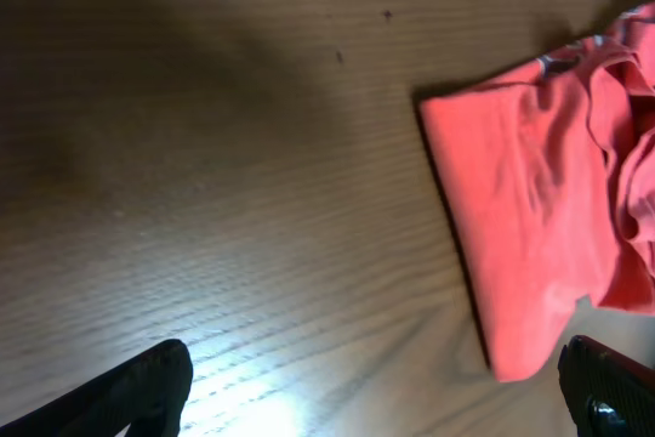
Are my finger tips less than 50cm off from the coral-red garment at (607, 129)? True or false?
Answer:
True.
